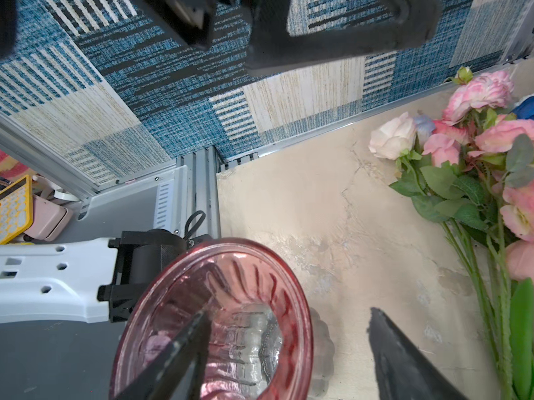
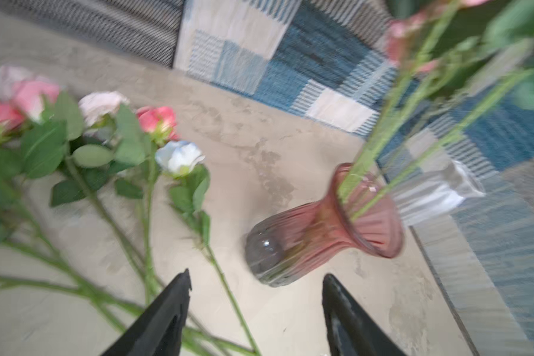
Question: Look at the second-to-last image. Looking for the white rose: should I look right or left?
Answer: Right.

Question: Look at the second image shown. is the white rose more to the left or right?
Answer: Left.

